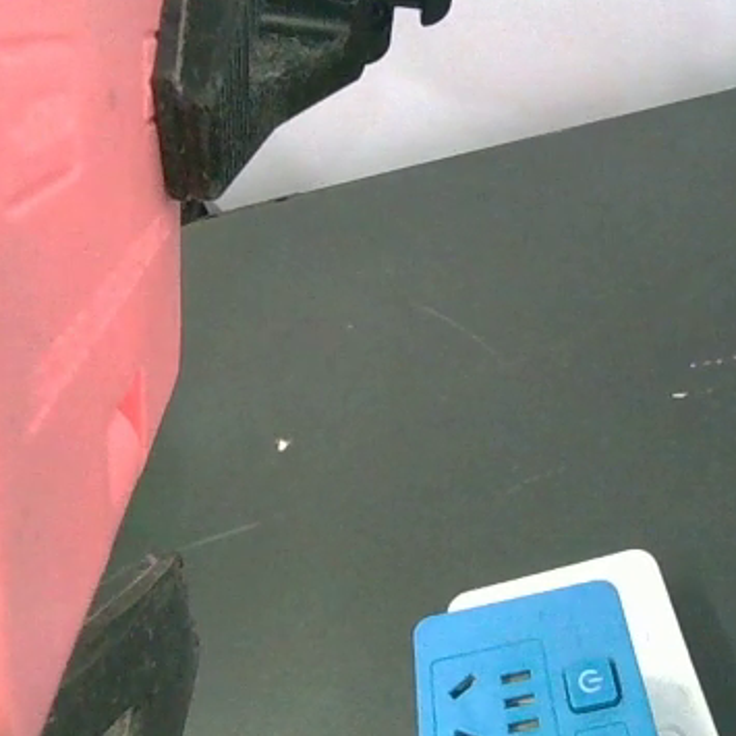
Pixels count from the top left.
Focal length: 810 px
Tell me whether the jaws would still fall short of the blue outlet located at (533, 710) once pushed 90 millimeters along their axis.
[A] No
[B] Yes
[A] No
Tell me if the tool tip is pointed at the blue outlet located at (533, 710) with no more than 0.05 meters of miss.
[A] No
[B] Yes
[A] No
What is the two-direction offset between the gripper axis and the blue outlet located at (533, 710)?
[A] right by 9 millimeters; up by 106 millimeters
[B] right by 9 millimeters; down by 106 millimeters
[B] right by 9 millimeters; down by 106 millimeters
